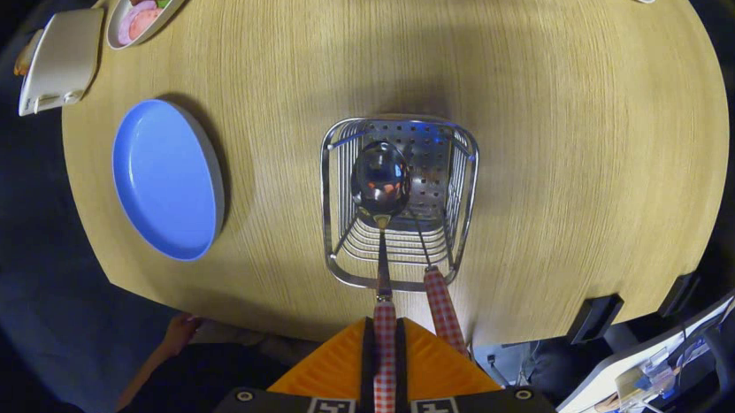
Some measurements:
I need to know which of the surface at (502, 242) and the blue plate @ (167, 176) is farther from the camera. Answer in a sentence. In terms of distance to the camera, between the surface at (502, 242) and the blue plate @ (167, 176) the larger belongs to the blue plate @ (167, 176).
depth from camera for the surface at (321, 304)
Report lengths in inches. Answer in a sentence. The camera sees the surface at (321, 304) at a depth of 12.8 inches.
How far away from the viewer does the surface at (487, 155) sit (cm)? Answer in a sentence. The surface at (487, 155) appears at a camera distance of 21.6 centimetres.
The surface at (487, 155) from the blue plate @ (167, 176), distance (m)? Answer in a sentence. The real-world distance between the surface at (487, 155) and the blue plate @ (167, 176) is approximately 0.345 metres.
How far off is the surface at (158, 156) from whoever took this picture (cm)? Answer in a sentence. The surface at (158, 156) appears at a camera distance of 27.7 centimetres.
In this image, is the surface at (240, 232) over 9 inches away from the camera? Yes.
